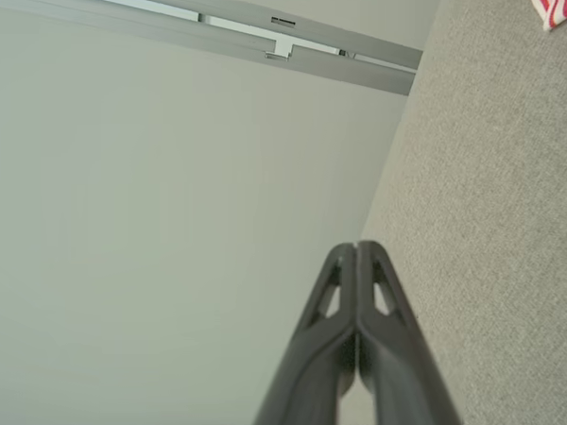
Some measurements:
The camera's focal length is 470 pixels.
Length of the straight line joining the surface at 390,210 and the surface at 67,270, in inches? 26.8
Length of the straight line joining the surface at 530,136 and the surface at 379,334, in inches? 7.4
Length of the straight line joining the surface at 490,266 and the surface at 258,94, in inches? 22.1
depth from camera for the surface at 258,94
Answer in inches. 29.0
